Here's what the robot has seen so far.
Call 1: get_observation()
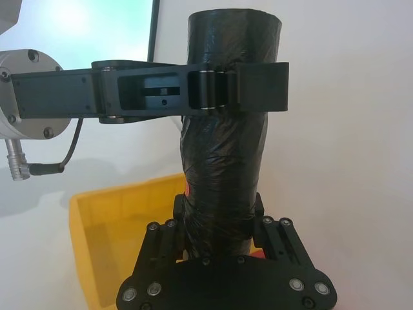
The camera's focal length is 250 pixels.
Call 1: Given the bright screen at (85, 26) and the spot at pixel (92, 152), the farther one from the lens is the bright screen at (85, 26).
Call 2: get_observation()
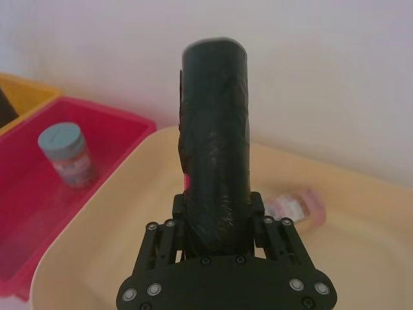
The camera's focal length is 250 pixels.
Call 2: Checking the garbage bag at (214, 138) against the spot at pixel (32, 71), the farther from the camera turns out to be the spot at pixel (32, 71).
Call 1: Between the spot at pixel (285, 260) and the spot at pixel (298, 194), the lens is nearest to the spot at pixel (285, 260).
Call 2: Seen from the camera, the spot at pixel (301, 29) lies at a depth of 23.9 centimeters.
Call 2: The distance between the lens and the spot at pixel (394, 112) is 24.8 centimeters.
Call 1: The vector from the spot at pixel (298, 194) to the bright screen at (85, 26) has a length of 83.6 centimeters.
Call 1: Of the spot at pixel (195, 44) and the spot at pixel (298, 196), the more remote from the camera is the spot at pixel (298, 196).
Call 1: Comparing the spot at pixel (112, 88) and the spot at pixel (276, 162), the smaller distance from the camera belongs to the spot at pixel (112, 88).
